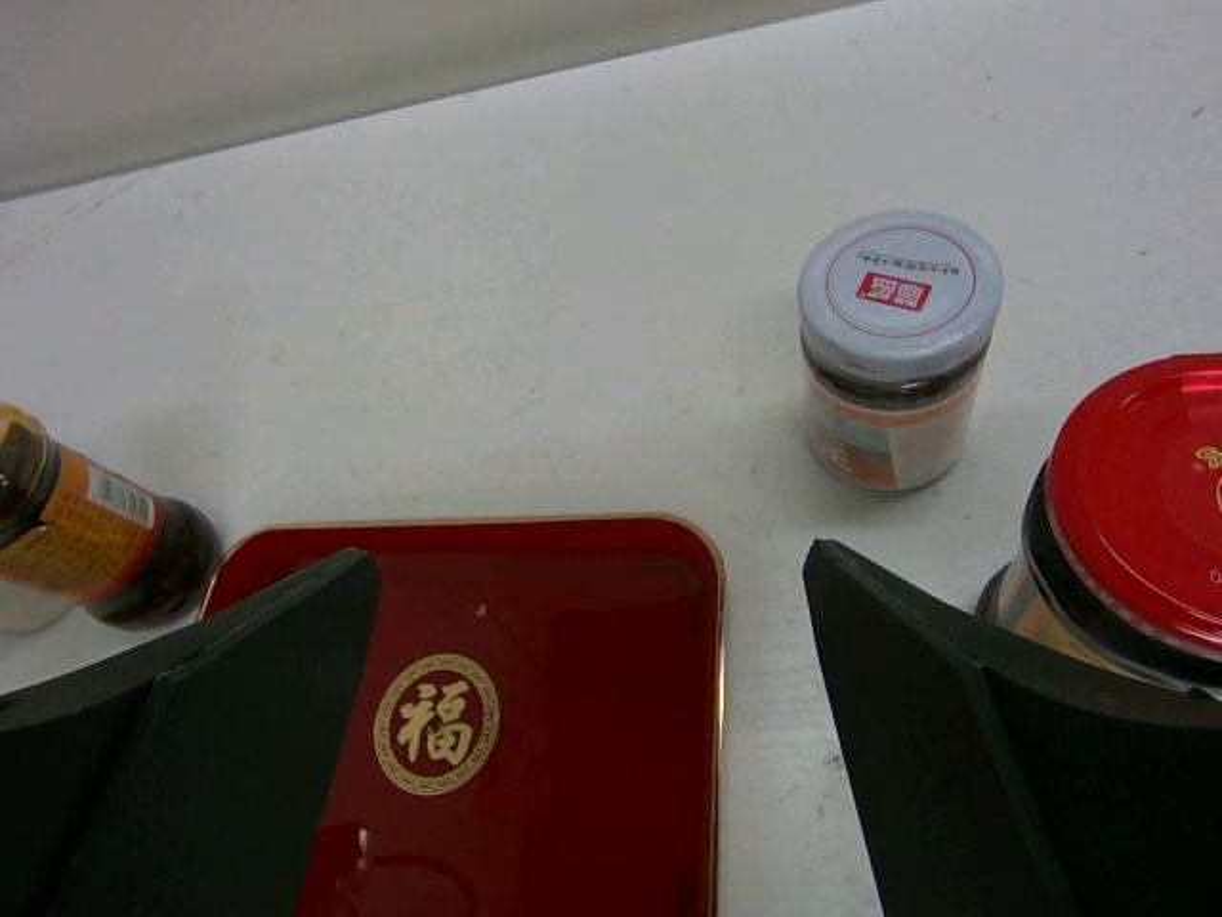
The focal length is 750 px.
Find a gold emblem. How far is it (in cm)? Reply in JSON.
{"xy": [440, 711], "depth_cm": 30.7}
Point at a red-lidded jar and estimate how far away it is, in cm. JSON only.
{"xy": [1114, 581], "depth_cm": 14.6}
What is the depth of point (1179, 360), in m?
0.159
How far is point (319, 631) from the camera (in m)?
0.120
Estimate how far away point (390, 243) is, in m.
0.460
